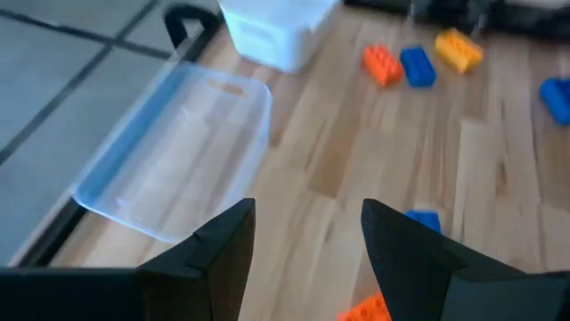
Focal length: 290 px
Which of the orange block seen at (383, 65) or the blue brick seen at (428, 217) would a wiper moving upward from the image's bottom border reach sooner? the blue brick
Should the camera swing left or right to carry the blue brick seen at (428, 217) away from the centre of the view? left
